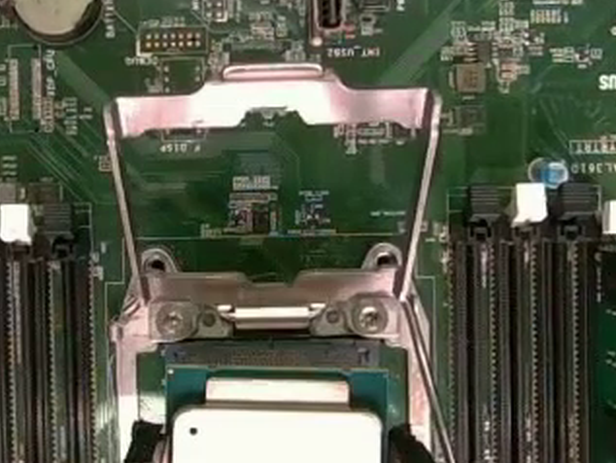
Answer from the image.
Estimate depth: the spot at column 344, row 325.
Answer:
17.3 cm
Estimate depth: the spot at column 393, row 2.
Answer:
18.9 cm
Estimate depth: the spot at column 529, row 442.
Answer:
19.4 cm
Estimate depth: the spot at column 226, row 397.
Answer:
15.5 cm
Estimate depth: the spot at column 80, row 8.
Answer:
17.7 cm
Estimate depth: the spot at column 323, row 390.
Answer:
15.8 cm
